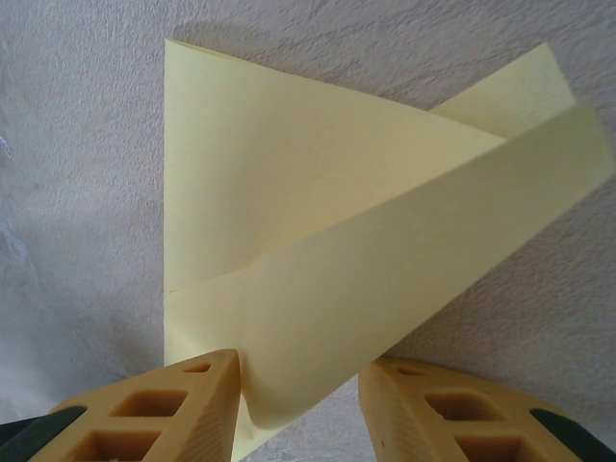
If I'm looking through this camera, how far away is the spot at pixel (159, 94) (inches)? Leave out the unit.
3.2
Along the viewing direction, how far away is the spot at pixel (270, 60) (inches)? Leave out the unit.
2.7
How far apart, point to point, are the spot at pixel (600, 361) and the spot at pixel (270, 60) (inches)? Leave out the unit.
3.1
What is the depth value of the spot at pixel (298, 159) (inches)? Leave out the unit.
2.8
How far does the camera sit from the spot at pixel (92, 114) (inches)? Leave out the unit.
3.7
What's the distance from my viewpoint to the spot at pixel (297, 133) (inches)? Leave out the unit.
2.8
